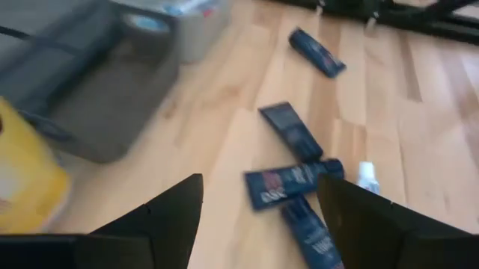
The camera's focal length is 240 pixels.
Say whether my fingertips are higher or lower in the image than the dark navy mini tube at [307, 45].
In the image, the fingertips appear lower than the dark navy mini tube at [307, 45].
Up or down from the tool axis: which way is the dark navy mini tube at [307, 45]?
Move the gripper up.
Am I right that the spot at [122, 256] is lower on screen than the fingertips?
Yep.
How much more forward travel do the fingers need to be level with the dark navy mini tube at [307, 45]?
33.3 cm from the fingertips.
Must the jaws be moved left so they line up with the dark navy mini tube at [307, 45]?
Nope
